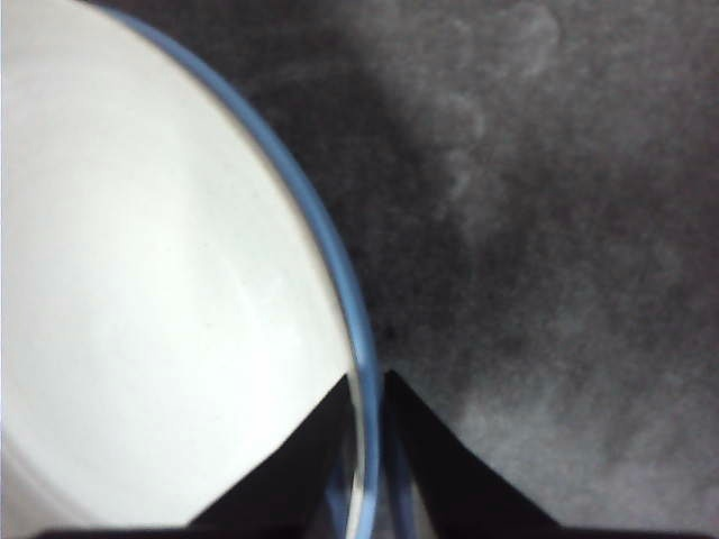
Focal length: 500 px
Distance of the white plate seen at (147, 281) from the lens (m)? 0.154 metres
In terms of distance from the camera, does the point at (287, 276) exceed the point at (591, 54)? (Y/N) Y
Which of the point at (258, 145) and the point at (89, 380) is the camera farther from? the point at (89, 380)
Please report the distance between the lens and the point at (524, 459). I need it in m. 0.123 metres
Checking: how far is the point at (471, 322) from my camera right now (m)? 0.122 metres
camera to the point at (544, 100) distance pls
I need it in m. 0.104 metres
Work out how far the white plate seen at (147, 281) is from the point at (524, 459). I need it in m. 0.117 metres
